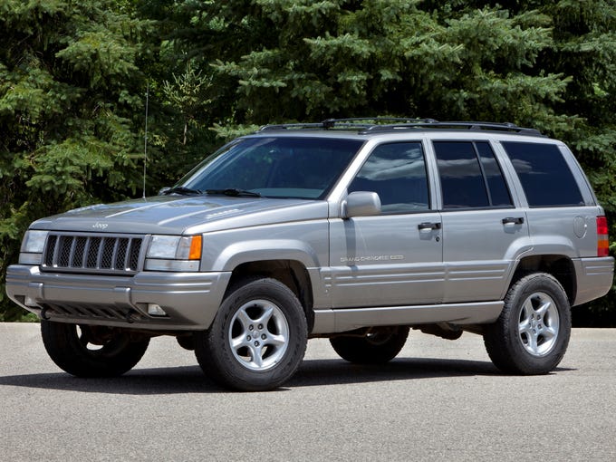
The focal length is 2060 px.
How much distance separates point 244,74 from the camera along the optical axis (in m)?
32.4

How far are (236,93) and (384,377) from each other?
19.5 meters

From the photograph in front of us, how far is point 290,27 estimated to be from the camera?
32508 mm

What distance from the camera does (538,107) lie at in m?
33.8

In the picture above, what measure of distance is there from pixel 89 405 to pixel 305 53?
20947 millimetres

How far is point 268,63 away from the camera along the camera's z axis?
33.4 meters

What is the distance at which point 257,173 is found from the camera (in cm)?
1548

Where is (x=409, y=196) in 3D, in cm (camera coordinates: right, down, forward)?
(77, -26, 1556)

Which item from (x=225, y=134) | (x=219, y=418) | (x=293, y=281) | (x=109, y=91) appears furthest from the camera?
(x=109, y=91)

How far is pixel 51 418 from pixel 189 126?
27.9 meters

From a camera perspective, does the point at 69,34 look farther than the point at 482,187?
Yes

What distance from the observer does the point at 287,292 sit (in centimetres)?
1406

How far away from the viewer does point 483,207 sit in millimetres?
16277

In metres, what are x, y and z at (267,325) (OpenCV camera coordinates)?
(-0.28, 0.65, 14.18)

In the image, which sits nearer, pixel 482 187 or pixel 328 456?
pixel 328 456

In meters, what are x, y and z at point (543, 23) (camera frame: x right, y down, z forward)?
(3.88, -3.43, 33.95)

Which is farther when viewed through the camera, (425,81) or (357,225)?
(425,81)

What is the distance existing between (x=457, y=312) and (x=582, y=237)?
1.96 metres

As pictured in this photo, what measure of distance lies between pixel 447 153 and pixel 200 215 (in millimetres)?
3045

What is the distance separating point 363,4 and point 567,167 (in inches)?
569

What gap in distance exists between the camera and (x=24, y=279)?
1442 cm

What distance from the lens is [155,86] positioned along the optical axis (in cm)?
4943

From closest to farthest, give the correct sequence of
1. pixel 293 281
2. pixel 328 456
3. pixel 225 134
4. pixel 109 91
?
1. pixel 328 456
2. pixel 293 281
3. pixel 225 134
4. pixel 109 91
